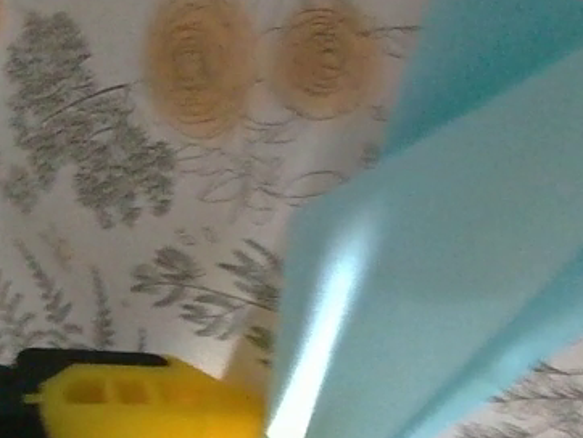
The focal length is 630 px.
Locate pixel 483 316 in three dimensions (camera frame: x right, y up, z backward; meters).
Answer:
(0.041, -0.021, -0.130)

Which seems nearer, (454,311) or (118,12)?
(454,311)

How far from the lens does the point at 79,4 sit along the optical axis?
0.202 metres

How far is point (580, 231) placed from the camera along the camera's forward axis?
11.3cm

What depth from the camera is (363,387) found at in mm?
155

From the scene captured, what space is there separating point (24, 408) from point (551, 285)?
0.402ft

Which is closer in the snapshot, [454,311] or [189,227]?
[454,311]

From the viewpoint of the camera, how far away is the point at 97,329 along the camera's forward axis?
228 millimetres

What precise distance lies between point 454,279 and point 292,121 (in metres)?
0.059

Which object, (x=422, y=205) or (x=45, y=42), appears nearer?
(x=422, y=205)

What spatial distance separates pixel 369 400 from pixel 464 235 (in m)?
0.053

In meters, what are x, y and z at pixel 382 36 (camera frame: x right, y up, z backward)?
(0.021, 0.041, -0.141)

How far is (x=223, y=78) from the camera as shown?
0.172 meters

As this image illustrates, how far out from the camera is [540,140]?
0.378 feet

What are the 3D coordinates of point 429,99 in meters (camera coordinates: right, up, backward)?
(0.030, 0.027, -0.137)

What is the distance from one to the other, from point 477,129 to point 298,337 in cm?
7.6

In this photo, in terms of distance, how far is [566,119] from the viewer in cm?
11.2

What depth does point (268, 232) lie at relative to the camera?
0.565 feet

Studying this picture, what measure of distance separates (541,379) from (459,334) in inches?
0.81

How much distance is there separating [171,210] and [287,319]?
51mm

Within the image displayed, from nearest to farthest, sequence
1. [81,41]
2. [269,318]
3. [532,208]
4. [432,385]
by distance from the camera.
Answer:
[532,208] → [432,385] → [269,318] → [81,41]

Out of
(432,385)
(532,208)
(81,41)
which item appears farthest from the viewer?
(81,41)

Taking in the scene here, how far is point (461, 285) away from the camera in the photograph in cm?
13.0
